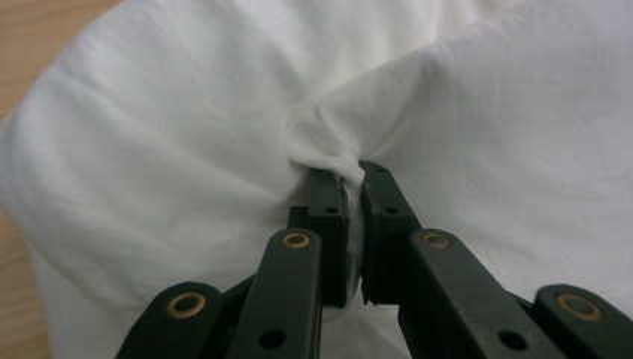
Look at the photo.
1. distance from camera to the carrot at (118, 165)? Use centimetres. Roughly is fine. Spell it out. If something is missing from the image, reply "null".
null
